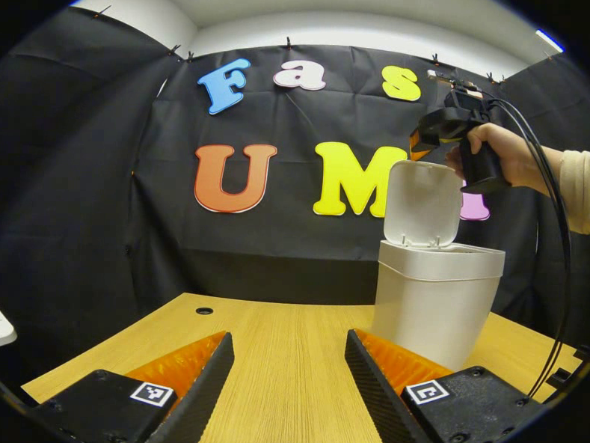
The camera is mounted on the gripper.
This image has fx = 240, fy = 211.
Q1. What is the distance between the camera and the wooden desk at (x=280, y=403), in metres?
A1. Its depth is about 0.261 metres.

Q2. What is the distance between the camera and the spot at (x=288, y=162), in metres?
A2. Its depth is about 0.824 metres.

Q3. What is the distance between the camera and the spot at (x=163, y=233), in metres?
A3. Its depth is about 0.759 metres.

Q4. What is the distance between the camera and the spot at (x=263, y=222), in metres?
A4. Its depth is about 0.780 metres.

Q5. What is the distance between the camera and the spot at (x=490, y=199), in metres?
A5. Its depth is about 0.749 metres.

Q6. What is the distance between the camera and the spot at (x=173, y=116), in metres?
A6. Its depth is about 0.792 metres.

